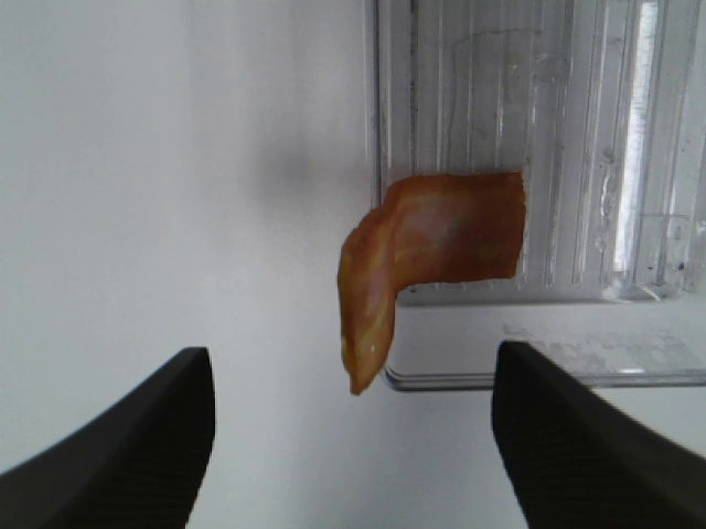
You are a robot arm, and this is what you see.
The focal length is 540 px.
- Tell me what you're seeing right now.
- A reddish-brown, bacon-like strip lies bent over the edge of a clear ridged tray on a pale surface, with my two dark gripper fingers at the bottom of the view.
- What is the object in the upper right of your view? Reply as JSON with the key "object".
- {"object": "a clear, ridged tray or container"}
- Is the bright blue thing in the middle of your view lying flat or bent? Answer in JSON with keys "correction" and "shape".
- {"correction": "The thing in the middle is reddish-brown, not bright blue", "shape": "bent"}
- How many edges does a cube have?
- Twelve edges
- Work out which of the spot at pixel 316,443 and the spot at pixel 583,390 is closer to the camera. Answer in JSON.
- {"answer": "spot at pixel 583,390"}
